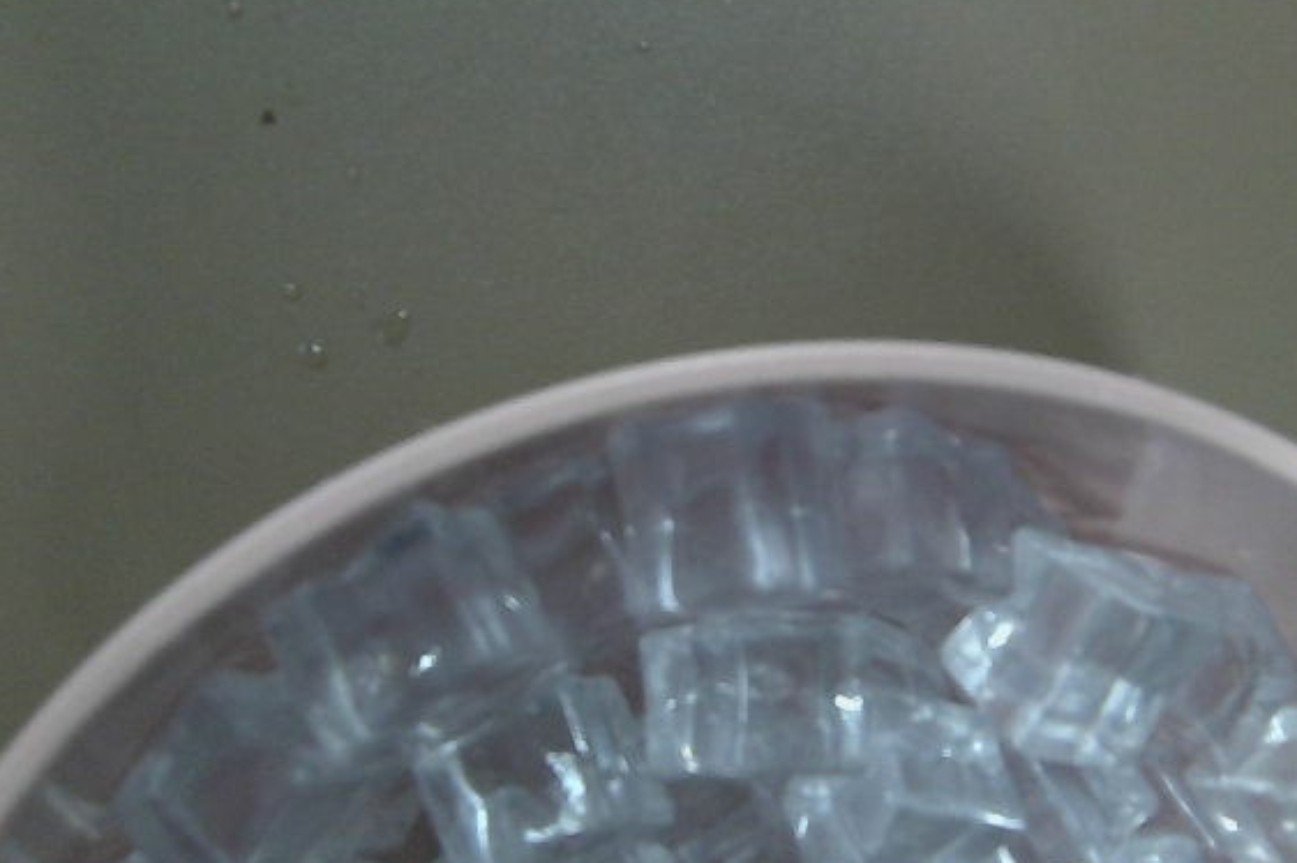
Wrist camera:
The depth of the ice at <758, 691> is 14 cm.
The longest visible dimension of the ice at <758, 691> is 4 cm.
